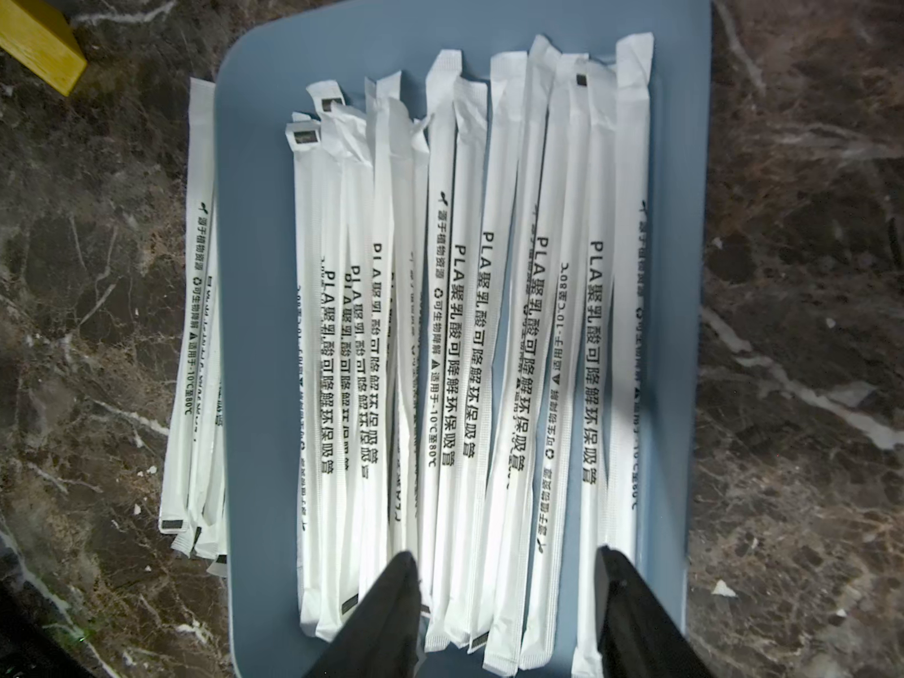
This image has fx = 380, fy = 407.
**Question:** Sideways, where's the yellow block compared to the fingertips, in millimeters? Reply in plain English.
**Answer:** Estimate: 284 millimetres left.

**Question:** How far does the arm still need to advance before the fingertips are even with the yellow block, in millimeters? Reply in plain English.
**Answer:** Around 223 millimetres to go.

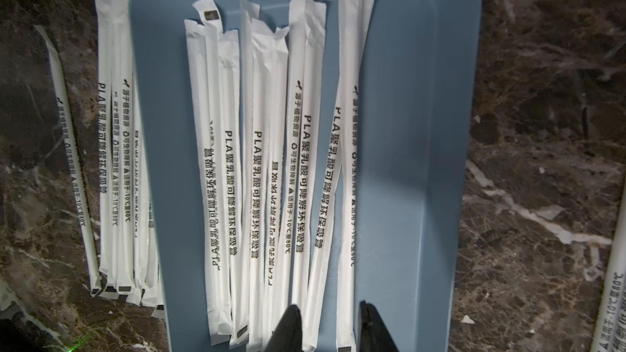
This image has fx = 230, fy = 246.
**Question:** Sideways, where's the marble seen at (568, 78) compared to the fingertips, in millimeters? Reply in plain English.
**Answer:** Estimate: 131 millimetres right.

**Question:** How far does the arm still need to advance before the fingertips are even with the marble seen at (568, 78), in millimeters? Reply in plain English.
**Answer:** Around 75 millimetres to go.

